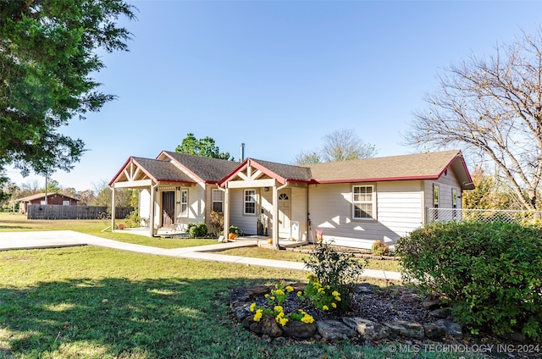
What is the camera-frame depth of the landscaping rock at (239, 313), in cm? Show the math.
Edge pixels: (231, 310), (249, 310)
Physical span across the view ≈ 27.0 cm
Apparent span = 249 − 231 = 18 px
Focal length ≈ 290 px
Distance from the camera = focal length × physical span / apparent span = 290 × 27.0 / 18 = 435.0 cm
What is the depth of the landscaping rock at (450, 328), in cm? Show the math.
Edge pixels: (435, 323), (462, 333)
Physical span across the view ≈ 37.9 cm
Apparent span = √((462 − 435)² + (333 − 323)²) = 29 px
Distance from the camera = focal length × physical span / apparent span = 290 × 37.9 / 29 = 379.0 cm
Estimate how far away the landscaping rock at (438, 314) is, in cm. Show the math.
Edge pixels: (429, 313), (450, 313)
Physical span across the view ≈ 30.8 cm
Apparent span = 450 − 429 = 21 px
Distance from the camera = focal length × physical span / apparent span = 290 × 30.8 / 21 = 425.3 cm
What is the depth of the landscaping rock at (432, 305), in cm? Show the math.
Edge pixels: (422, 305), (440, 304)
Physical span across the view ≈ 27.2 cm
Apparent span = √((440 − 422)² + (305 − 304)²) = 18 px
Distance from the camera = focal length × physical span / apparent span = 290 × 27.2 / 18 = 438.2 cm
